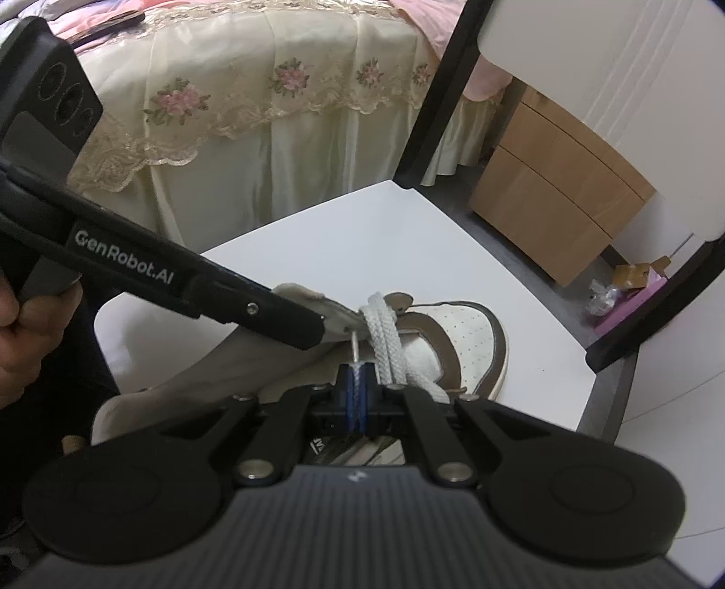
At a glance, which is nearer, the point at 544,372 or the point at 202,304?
the point at 202,304

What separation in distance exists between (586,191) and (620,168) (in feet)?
0.38

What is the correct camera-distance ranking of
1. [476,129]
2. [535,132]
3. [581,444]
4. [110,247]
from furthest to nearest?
[476,129], [535,132], [110,247], [581,444]

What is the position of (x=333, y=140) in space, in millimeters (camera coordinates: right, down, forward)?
(-33, -245, 507)

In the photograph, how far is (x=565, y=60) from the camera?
0.20 meters

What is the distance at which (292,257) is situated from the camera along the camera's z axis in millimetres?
301

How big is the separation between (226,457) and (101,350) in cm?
23.8

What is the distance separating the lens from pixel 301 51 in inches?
13.81

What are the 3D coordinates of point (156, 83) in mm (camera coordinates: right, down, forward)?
(-198, -210, 249)

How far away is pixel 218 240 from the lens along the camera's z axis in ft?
1.50

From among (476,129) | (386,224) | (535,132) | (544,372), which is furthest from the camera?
(476,129)

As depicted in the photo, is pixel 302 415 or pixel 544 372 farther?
pixel 544 372

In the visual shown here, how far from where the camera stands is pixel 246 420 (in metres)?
0.07

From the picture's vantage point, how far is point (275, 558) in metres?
0.03

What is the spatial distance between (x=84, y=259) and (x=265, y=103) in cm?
37.0

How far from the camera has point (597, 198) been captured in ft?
2.14

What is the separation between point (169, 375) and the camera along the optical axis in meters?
0.22

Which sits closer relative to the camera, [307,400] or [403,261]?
[307,400]

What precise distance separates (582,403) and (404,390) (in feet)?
0.95

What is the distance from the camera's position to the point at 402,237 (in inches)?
13.57

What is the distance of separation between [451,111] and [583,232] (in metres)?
0.63

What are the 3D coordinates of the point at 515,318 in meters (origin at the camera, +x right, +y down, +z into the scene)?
(0.163, 0.026, 0.314)

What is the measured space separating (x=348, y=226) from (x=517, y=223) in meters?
0.72
